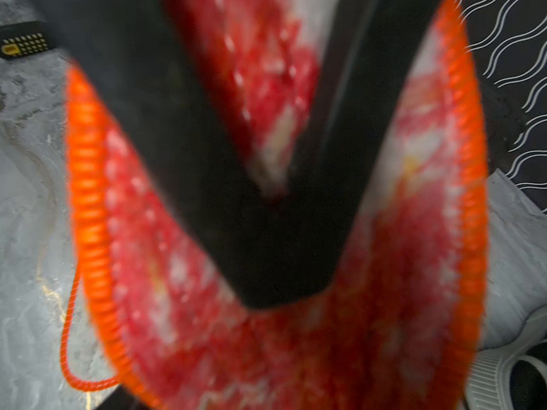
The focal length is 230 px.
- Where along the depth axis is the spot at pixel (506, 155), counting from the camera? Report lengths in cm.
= 46.9
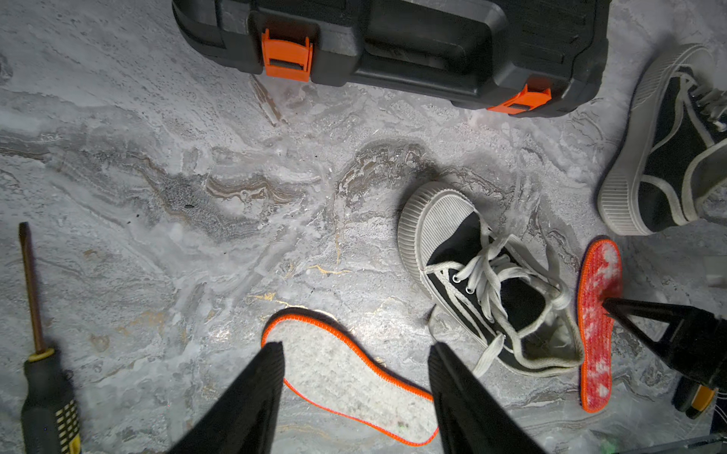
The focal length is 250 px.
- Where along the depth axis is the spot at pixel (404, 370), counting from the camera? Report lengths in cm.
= 29.9
